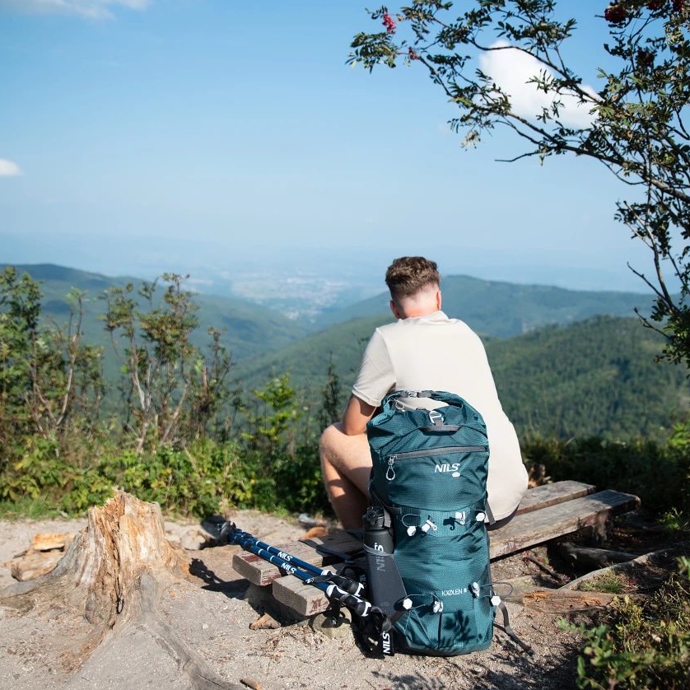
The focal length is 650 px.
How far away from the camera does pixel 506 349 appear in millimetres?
79253

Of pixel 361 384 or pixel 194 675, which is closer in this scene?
pixel 194 675

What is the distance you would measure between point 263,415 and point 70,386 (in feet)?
6.34

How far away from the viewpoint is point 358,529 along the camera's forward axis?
3932 mm

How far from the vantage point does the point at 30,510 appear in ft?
17.0

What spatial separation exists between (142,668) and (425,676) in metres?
1.29

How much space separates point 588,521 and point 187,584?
2.61m

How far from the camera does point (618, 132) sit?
14.0ft

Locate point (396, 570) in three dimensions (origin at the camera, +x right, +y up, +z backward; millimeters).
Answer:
(230, -1009, -2900)

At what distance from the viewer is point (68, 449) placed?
573 cm

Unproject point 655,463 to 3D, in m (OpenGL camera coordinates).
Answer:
(2.67, -1.02, -5.60)

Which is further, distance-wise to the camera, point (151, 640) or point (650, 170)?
point (650, 170)

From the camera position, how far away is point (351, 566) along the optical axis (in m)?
3.38

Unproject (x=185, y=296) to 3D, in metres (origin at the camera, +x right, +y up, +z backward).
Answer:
(-1.66, 0.50, -6.78)

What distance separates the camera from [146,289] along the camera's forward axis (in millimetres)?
6972

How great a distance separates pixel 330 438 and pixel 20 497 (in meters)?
3.05

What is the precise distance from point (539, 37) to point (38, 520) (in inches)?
202

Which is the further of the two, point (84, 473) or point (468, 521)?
point (84, 473)

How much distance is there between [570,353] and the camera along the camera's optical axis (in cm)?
7560

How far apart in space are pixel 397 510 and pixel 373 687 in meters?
0.73

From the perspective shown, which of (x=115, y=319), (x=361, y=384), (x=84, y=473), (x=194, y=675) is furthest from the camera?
(x=115, y=319)

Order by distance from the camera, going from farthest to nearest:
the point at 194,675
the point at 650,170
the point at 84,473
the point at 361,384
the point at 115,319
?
the point at 115,319 > the point at 84,473 > the point at 650,170 > the point at 361,384 > the point at 194,675

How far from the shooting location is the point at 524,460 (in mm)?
6062
